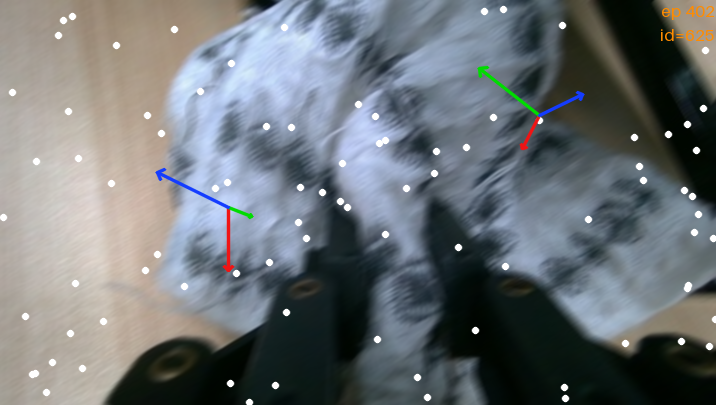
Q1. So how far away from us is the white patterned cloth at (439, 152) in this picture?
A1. About 3.4 inches

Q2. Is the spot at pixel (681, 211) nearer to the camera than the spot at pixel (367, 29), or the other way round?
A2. The spot at pixel (367, 29)

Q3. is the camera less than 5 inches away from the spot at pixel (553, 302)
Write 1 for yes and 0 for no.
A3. 1

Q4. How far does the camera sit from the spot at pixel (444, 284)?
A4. About 2.8 inches

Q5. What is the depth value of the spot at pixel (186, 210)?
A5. About 3.0 inches

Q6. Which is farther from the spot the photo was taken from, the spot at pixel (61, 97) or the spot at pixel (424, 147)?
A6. The spot at pixel (61, 97)

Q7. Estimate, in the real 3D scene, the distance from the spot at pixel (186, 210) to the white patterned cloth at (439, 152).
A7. About 2.3 inches

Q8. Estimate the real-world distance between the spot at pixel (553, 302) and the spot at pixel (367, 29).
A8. About 2.5 inches

